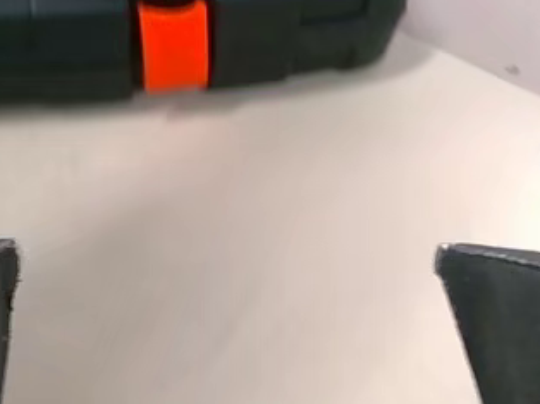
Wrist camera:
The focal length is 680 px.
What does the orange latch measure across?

about 2.7cm

